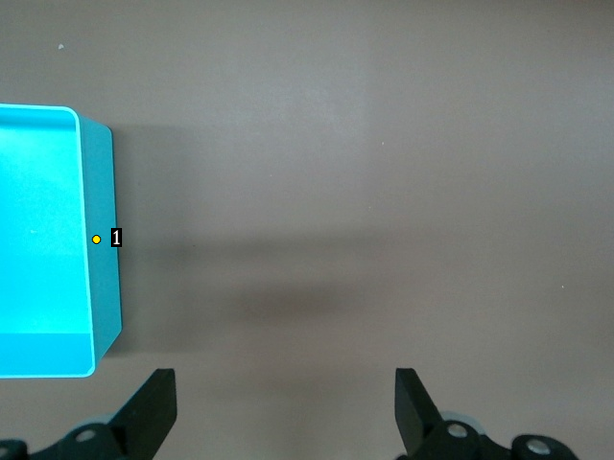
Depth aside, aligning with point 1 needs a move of 0.26 m left and 0.03 m up.
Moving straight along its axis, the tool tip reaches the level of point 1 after 0.30 m.
